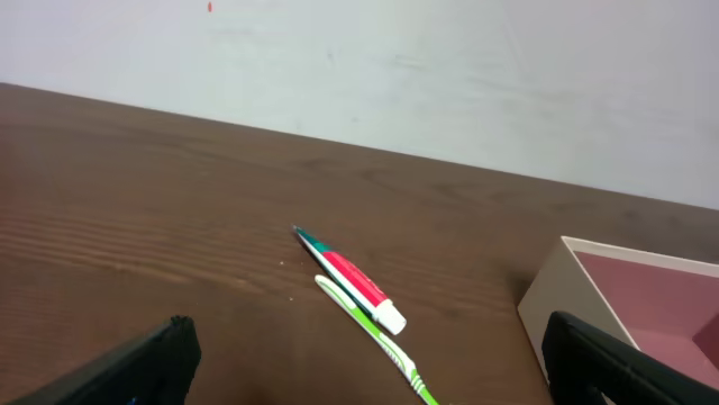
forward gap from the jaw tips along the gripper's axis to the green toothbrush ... 179 mm
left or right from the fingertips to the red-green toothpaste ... left
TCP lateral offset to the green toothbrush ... left: 20 mm
